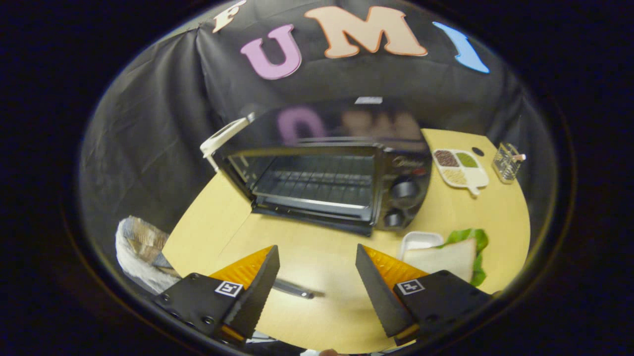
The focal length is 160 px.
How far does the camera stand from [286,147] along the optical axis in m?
0.181

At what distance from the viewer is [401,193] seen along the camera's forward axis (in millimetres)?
150

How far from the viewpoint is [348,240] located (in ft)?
0.890

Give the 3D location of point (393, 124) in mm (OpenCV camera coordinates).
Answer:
(87, -84, 170)

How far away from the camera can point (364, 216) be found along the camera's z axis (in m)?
0.255

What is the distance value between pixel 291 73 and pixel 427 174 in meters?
0.652

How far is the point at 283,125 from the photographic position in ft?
0.776

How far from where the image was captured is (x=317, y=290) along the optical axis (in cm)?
21.6

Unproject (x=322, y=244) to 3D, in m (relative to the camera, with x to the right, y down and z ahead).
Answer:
(0.003, 0.127, 0.278)

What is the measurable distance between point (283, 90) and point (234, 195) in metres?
0.529

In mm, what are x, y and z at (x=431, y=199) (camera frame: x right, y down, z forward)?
(226, 35, 276)

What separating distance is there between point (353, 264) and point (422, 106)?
0.581 meters

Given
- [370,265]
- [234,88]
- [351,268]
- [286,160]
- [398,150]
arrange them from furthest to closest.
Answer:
[234,88], [286,160], [351,268], [398,150], [370,265]

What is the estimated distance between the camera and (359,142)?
151mm

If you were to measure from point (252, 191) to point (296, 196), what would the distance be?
9.5 cm

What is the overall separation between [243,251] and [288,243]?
11.1cm

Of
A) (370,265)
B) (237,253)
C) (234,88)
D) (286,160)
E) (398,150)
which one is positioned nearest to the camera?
(370,265)

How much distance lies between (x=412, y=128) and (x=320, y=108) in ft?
0.564

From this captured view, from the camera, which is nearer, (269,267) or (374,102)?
(269,267)

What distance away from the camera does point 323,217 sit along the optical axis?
0.281 m

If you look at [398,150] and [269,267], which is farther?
[398,150]

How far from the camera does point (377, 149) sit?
0.140 metres

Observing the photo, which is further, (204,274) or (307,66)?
(307,66)
